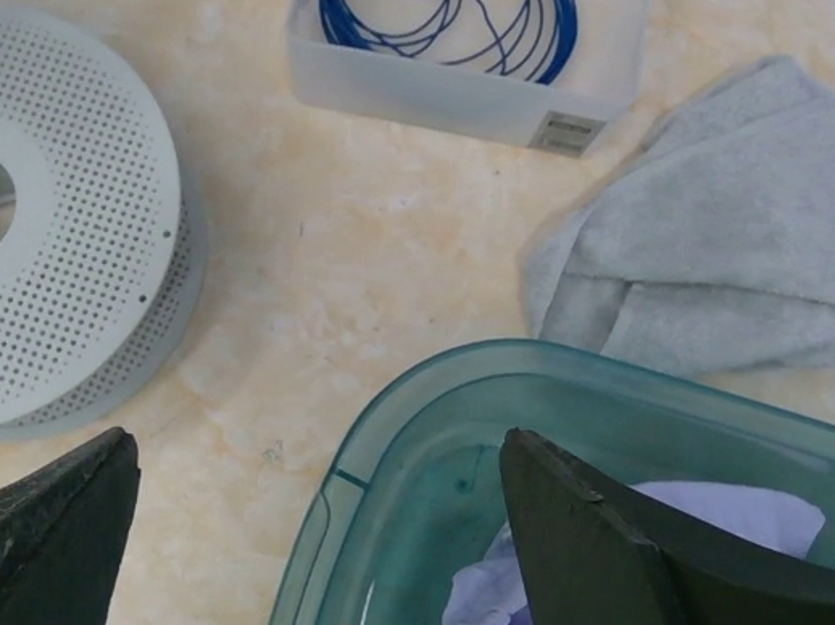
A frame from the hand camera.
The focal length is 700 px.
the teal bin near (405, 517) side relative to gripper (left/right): right
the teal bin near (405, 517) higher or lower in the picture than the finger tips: lower
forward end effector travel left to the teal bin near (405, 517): 7.7 centimetres
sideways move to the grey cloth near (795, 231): 21.8 centimetres right
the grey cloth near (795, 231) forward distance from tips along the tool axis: 17.0 centimetres
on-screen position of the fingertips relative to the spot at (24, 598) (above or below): above
